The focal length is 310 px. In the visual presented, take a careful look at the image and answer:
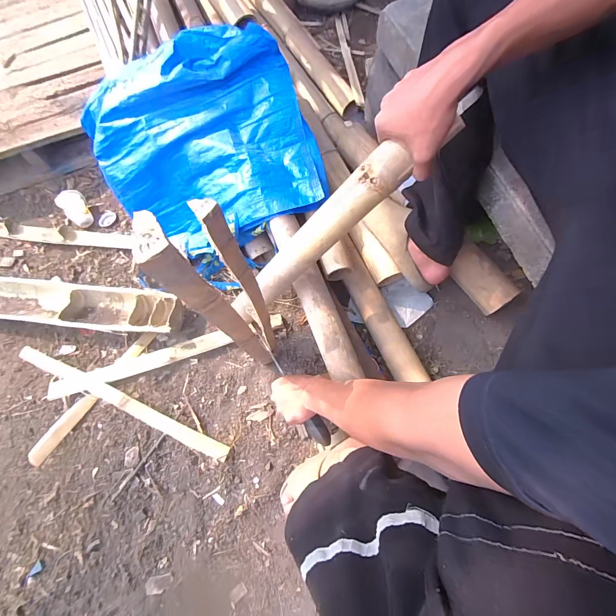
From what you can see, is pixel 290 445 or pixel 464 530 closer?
pixel 464 530

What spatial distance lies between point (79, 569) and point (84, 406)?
294mm

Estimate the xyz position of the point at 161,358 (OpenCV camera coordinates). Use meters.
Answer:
(-0.328, 0.113, 0.701)

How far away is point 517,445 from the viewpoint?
0.537 ft

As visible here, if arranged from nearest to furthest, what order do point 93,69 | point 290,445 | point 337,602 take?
point 337,602 → point 290,445 → point 93,69

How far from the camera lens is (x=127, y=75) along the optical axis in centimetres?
67.4

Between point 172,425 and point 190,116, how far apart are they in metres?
0.644

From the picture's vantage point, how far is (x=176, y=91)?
640 millimetres

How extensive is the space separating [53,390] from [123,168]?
0.514 meters

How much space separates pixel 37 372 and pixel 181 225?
1.563 feet

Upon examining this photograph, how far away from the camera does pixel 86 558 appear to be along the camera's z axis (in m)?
0.585

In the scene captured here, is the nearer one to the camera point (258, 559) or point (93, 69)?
point (258, 559)

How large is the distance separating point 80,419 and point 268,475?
41.7 cm

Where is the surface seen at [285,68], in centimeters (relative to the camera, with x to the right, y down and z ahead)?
(-4.6, -48.9, 63.9)

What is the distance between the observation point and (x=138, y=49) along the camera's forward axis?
0.706m

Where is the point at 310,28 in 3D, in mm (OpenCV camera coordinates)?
(10, -979, 1097)

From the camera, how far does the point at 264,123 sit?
64.9cm

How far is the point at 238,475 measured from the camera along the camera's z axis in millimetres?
628

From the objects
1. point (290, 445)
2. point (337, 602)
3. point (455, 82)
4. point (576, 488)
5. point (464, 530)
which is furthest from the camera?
point (290, 445)

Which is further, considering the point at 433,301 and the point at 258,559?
the point at 433,301

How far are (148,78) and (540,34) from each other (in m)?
0.666

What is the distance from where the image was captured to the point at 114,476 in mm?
629

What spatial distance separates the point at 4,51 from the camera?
0.995 meters
